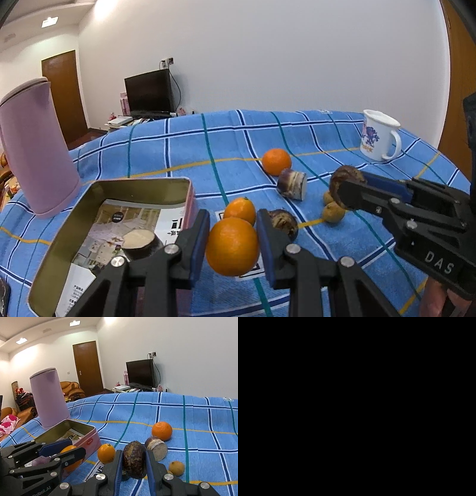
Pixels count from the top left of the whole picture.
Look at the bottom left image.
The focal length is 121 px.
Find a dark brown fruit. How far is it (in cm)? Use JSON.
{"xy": [134, 462], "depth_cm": 10.6}
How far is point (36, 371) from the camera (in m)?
2.891
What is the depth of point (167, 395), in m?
0.360
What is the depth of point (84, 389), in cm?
406.8
